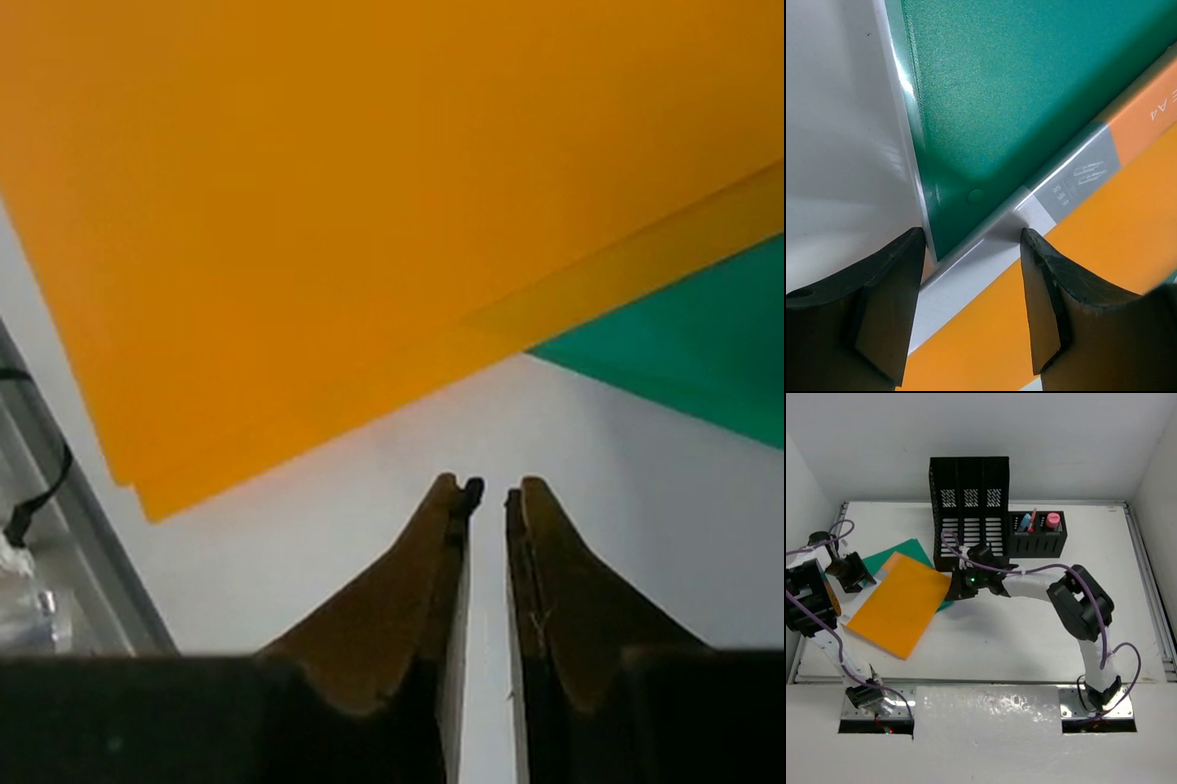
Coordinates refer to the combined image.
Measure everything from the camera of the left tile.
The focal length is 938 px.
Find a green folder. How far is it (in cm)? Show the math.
Pixel: (735, 338)
Edge pixels: (696, 275), (774, 446)
Apparent size = sqrt((774 - 696)^2 + (446 - 275)^2) = 188 px
Actual size: about 3.5 cm
Depth = focal length * actual size / apparent size = 938 * 3.5 / 188 = 17.5 cm
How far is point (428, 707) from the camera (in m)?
0.084
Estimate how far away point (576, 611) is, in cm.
8.9
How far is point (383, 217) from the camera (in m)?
0.219
